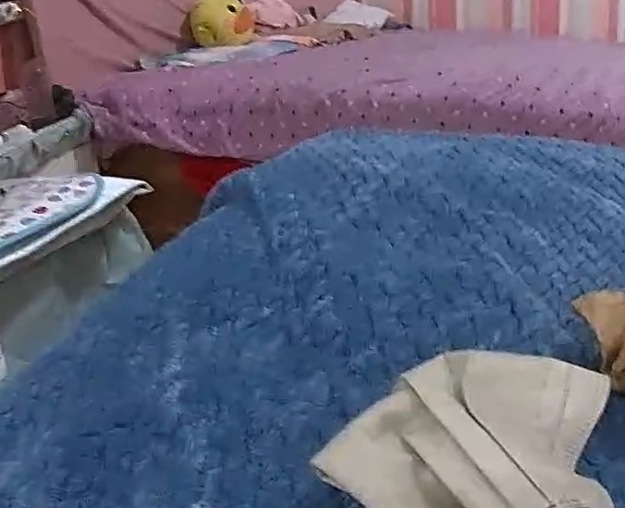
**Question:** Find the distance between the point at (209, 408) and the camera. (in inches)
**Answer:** 7.9 in

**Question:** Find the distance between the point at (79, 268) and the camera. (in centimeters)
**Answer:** 64.5 cm

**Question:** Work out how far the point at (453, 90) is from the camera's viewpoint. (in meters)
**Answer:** 0.990 m

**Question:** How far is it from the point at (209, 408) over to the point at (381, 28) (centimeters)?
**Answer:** 279.3 cm

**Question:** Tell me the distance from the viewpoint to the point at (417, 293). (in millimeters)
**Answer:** 254 mm

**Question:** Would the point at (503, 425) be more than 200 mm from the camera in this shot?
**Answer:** no

